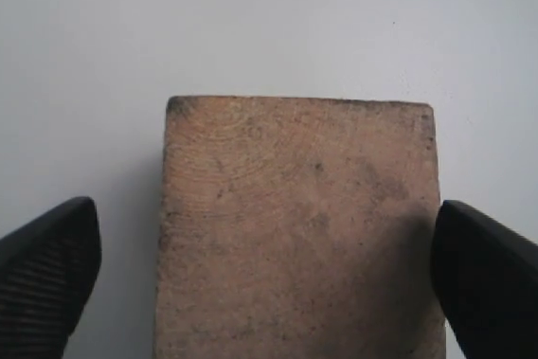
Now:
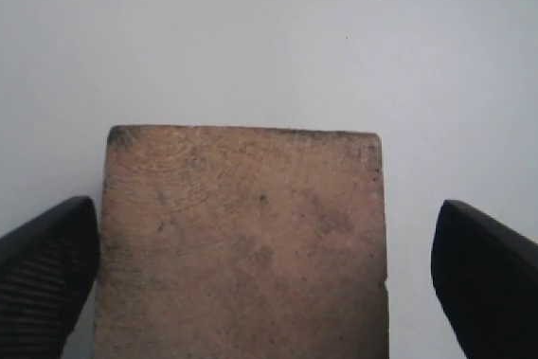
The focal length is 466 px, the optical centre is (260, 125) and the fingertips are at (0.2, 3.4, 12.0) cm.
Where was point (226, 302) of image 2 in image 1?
[285, 267]
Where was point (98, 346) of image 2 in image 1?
[161, 309]
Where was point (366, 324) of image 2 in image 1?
[421, 288]
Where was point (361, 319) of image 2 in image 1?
[416, 284]
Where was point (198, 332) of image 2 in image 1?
[258, 296]
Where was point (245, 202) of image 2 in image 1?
[301, 170]
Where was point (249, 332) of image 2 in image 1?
[308, 295]
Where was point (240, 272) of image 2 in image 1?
[297, 237]
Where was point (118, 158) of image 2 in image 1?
[177, 127]
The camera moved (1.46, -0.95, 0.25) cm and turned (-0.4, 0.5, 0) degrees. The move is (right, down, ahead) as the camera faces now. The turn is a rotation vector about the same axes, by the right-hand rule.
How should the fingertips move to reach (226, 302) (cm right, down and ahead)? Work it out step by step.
Match in image 1: (285, 267)
Lens distortion: small
Without the rotation = (285, 267) rotated by (0.4, -0.5, 0) degrees = (281, 263)
Parallax in x = 281 - 226 = 55 px
Pixels from centre = 281 - 260 = 21 px
Depth = (focal length × move right - pixels from centre × move ahead) / parallax = (466 × 1.46 - 21 × 0.25) / 55 = (680.36 - 5.25) / 55 = 675.11 / 55 = 12.3 cm
Right of the camera = (x - centre x) × depth / focal length = (226 - 260) × 12.3 / 466 = -0.9 cm
Down from the camera = (y - centre y) × depth / focal length = (302 - 125) × 12.3 / 466 = 4.7 cm
From the fingertips = (right, down, depth) - fingertips = (-0.9, 4.7, 12.3) - (0.2, 3.4, 12.0) = (-1.1, 1.3, 0.3) cm
Between the fingers? maybe
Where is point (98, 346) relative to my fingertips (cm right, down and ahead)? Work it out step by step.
Match in image 1: (161, 309)
Lens distortion: small
Without the rotation = (161, 309) rotated by (0.4, -0.5, 0) degrees = (157, 306)
Parallax in x = 157 - 98 = 59 px
Pixels from centre = 157 - 260 = -103 px
Depth = (focal length × move right - pixels from centre × move ahead) / parallax = (466 × 1.46 - (-103) × 0.25) / 59 = (680.36 - (-25.75)) / 59 = 706.11 / 59 = 12.0 cm
Right of the camera = (x - centre x) × depth / focal length = (98 - 260) × 12.0 / 466 = -4.2 cm
Down from the camera = (y - centre y) × depth / focal length = (346 - 125) × 12.0 / 466 = 5.7 cm
From the fingertips = (right, down, depth) - fingertips = (-4.2, 5.7, 12.0) - (0.2, 3.4, 12.0) = (-4.4, 2.3, 0.0) cm
Between the fingers? no
